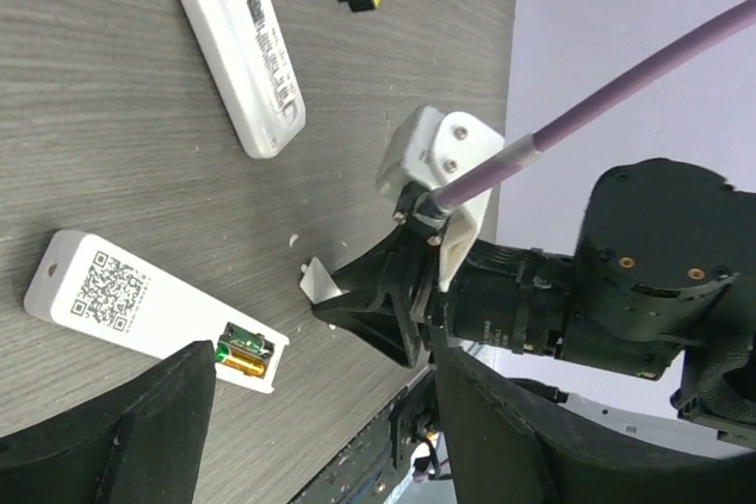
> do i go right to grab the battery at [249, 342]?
no
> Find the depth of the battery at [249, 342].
27.8 cm
